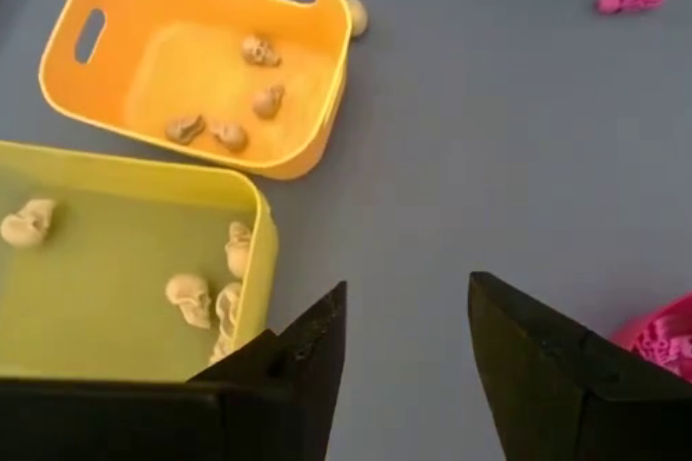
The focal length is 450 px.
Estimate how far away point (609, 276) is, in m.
0.249
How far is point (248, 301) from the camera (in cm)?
21.3
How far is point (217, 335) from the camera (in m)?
0.256
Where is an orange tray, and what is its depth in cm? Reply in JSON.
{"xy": [165, 72], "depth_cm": 29.2}
